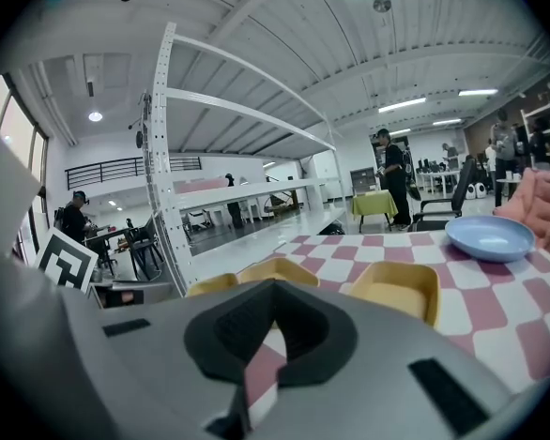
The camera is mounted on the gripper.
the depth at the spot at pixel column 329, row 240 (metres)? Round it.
approx. 0.49m
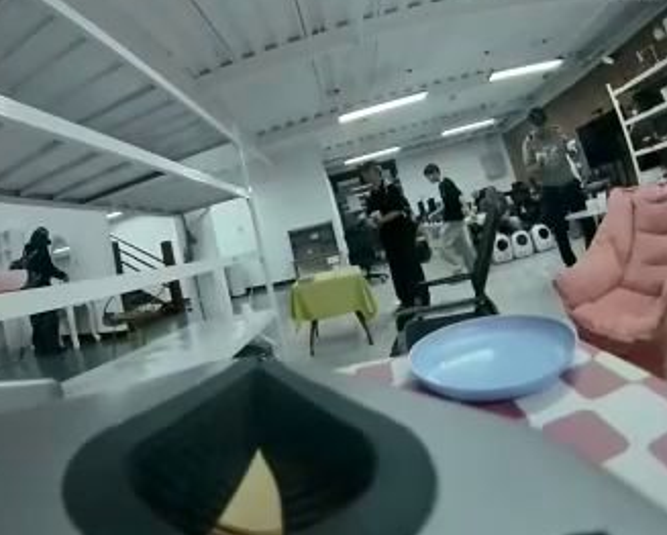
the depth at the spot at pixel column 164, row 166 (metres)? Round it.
approx. 1.00m
